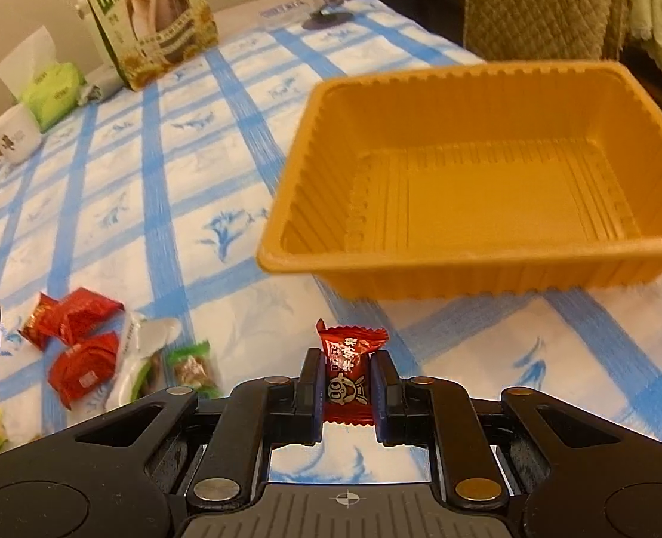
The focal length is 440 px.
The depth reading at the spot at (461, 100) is 34.5 centimeters.
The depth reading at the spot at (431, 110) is 35.5 centimeters.
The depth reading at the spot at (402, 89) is 34.9 centimeters.
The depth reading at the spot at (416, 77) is 34.2 centimeters.
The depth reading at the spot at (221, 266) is 33.8 centimeters.
